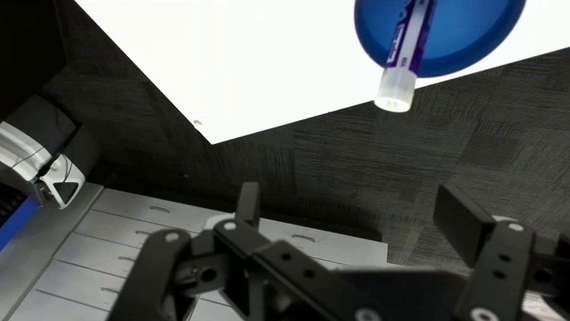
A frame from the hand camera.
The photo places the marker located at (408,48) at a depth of 0.17 metres.
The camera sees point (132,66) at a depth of 1.25 metres.
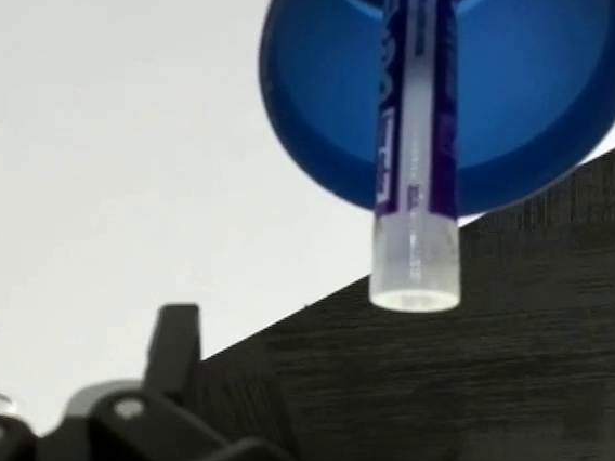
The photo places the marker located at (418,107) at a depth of 0.17 metres.
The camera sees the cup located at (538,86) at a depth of 0.19 metres.
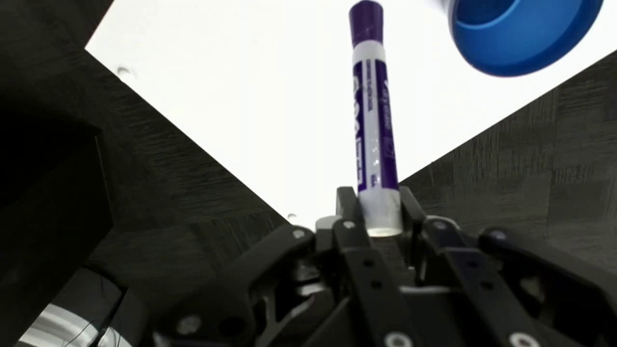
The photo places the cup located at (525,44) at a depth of 0.22 metres.
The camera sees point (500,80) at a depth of 0.30 metres.
